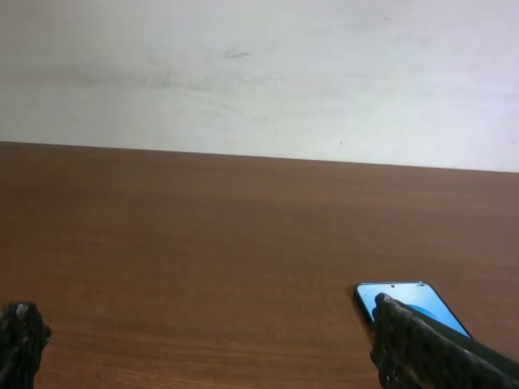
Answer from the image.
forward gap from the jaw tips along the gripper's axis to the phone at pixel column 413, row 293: 18.5 cm
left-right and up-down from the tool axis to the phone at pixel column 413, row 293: right 19.1 cm, then down 15.6 cm
